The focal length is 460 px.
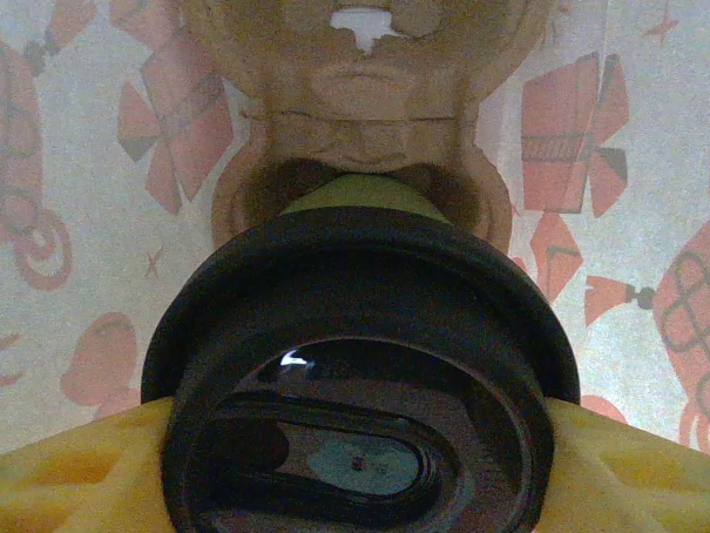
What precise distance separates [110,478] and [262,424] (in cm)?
2.3

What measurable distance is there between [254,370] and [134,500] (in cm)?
2.6

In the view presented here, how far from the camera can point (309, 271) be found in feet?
0.259

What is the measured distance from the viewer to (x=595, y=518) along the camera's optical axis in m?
0.068

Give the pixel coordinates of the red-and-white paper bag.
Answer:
[650, 214]

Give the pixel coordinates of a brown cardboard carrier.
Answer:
(357, 85)

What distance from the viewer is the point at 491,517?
82 mm

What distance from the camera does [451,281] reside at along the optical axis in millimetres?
82

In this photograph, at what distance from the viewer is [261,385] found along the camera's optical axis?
7.3cm

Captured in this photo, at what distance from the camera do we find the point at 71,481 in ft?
0.230

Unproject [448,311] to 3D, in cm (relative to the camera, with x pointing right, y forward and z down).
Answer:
(1.5, 7.4, 0.7)

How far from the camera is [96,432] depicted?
0.077m

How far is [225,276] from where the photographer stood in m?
0.079

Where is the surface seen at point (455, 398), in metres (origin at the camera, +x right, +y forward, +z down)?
(0.016, 0.074, 0.021)

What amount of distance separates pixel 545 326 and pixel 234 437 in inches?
2.31

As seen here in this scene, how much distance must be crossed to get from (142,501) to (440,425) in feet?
0.160
